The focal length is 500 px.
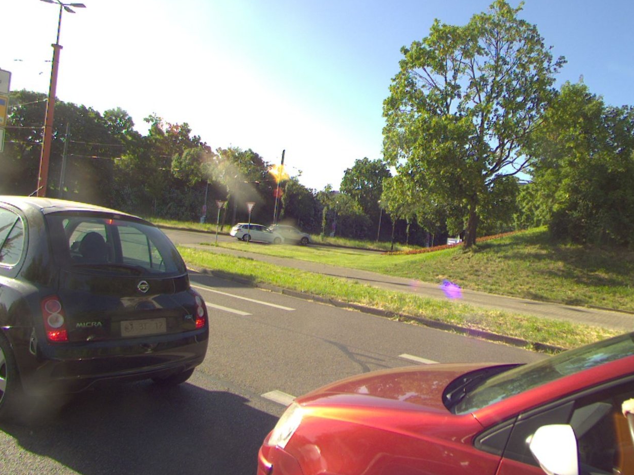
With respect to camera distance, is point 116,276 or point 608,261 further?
point 608,261

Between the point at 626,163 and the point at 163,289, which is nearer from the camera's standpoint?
the point at 163,289

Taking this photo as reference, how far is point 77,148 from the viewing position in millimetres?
63841

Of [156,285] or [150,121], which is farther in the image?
[150,121]

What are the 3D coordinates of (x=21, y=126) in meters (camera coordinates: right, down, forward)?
(-40.78, -14.70, 72.26)

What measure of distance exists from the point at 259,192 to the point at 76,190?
84.7ft

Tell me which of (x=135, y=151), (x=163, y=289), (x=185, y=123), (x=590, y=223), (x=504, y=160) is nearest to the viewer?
(x=163, y=289)

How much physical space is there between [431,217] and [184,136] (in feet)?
158

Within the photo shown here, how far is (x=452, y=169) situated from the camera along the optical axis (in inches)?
818

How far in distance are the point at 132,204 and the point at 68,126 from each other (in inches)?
493

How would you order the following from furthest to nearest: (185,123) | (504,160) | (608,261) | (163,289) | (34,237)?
(185,123)
(504,160)
(608,261)
(163,289)
(34,237)

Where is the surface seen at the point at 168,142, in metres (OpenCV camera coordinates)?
(-21.98, -13.64, 76.66)

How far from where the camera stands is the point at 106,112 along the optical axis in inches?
2983

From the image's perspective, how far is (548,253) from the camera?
2043 centimetres

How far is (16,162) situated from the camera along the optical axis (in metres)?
65.2

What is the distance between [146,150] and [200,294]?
7921 centimetres

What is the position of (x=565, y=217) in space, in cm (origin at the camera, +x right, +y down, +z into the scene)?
(1099, -83, 2180)

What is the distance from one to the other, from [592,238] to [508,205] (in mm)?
3481

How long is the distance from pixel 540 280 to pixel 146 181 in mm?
67647

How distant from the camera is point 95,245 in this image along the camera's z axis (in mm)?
4773

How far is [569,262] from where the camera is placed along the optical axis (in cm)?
1907

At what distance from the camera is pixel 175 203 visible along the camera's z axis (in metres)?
75.5

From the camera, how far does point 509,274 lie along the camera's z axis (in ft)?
63.1
